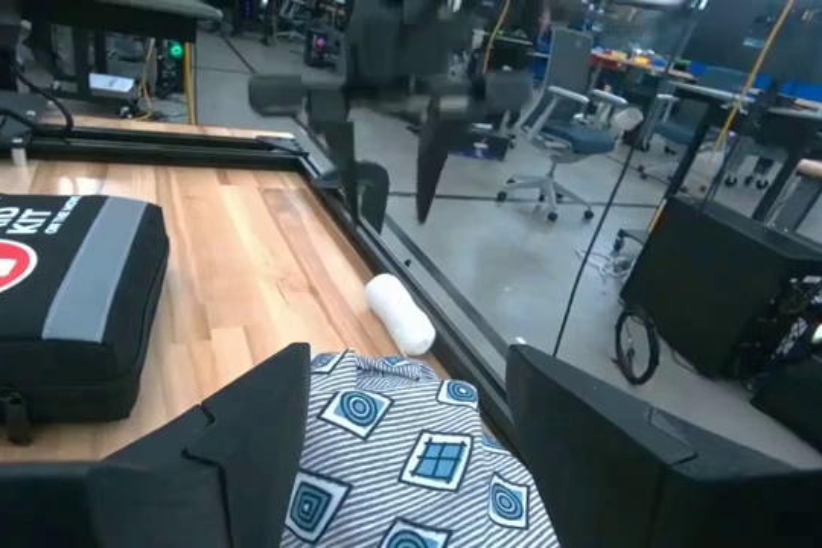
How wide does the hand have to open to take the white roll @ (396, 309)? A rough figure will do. The true width of the white roll @ (396, 309) is 3 centimetres.
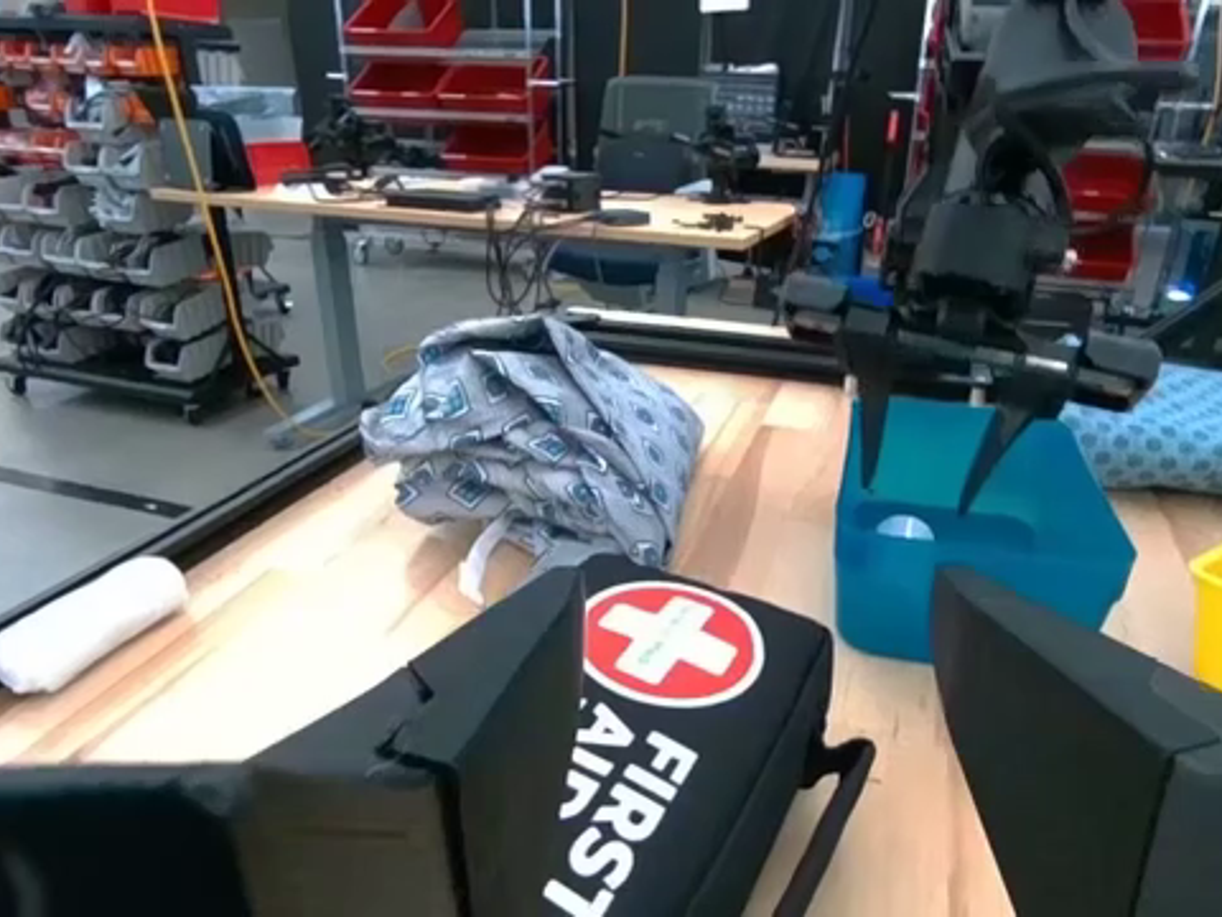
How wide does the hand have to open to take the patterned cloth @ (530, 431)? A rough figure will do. The true width of the patterned cloth @ (530, 431) is 11 centimetres.
